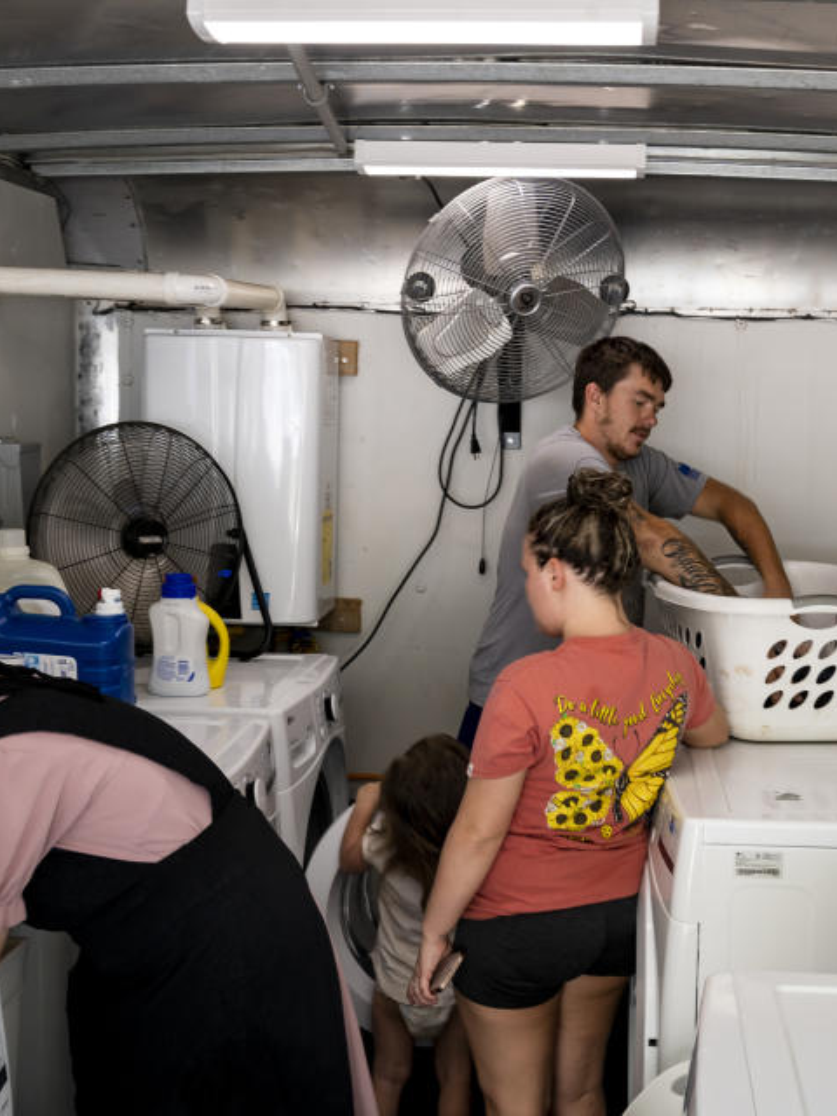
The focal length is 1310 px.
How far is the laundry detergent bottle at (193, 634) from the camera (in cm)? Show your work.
Edges: (189, 573), (189, 697)
Physical span ≈ 28.6 cm
Span in the image = 697 - 573 = 124 px
Distance from the camera = focal length * physical span / span in the image = 1310 * 28.6 / 124 = 302.1 cm
